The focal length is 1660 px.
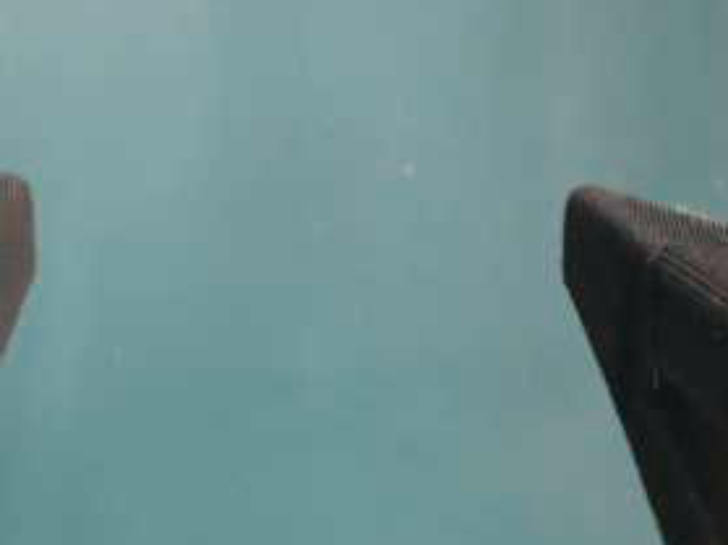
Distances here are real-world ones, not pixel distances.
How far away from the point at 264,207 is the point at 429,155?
1.10 inches

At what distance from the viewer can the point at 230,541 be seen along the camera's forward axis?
0.24 m

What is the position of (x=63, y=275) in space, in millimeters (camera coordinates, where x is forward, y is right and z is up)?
(253, -46, 0)

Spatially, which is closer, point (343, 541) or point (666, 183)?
point (343, 541)

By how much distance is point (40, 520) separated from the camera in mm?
240

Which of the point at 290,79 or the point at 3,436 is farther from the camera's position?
the point at 290,79

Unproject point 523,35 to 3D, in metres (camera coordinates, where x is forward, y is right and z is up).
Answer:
(0.276, 0.026, 0.039)

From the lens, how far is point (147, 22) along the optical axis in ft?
0.88

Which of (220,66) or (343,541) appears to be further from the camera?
(220,66)

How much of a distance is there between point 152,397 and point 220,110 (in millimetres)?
48

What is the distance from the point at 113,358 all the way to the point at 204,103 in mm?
45

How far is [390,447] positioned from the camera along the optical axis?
0.25 metres

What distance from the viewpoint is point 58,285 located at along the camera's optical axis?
0.828 ft

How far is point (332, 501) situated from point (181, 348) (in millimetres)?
32

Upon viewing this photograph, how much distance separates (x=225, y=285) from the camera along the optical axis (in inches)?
10.05

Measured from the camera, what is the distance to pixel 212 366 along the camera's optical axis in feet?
0.82

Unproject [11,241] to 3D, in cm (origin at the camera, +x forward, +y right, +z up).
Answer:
(16.3, -3.5, 0.3)

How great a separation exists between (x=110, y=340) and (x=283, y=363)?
2.6 cm

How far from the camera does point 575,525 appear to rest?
24.8cm

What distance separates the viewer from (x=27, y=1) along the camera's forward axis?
268mm

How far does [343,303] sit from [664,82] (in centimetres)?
6.7
